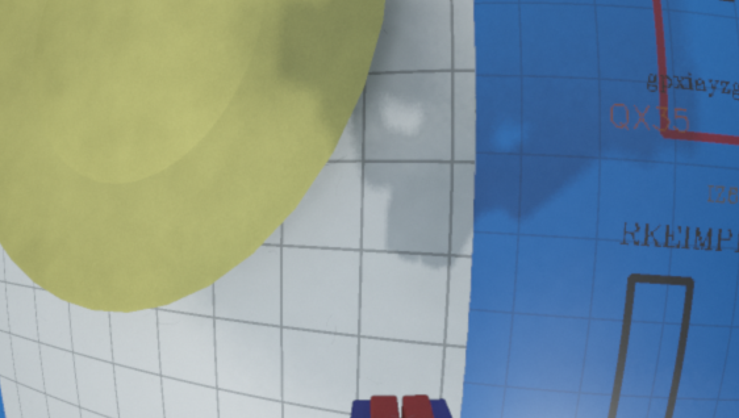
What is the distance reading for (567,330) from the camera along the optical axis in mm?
151

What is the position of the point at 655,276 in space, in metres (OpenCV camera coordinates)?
(0.089, 0.019, 0.142)

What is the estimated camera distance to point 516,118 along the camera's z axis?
15.5cm

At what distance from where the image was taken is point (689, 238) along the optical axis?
13.9 centimetres

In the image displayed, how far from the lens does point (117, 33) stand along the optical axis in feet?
0.639

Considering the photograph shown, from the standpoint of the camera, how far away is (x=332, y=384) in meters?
0.172

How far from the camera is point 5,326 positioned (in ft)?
0.759

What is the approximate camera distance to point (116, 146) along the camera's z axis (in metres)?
0.195

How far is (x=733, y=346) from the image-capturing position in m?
0.133
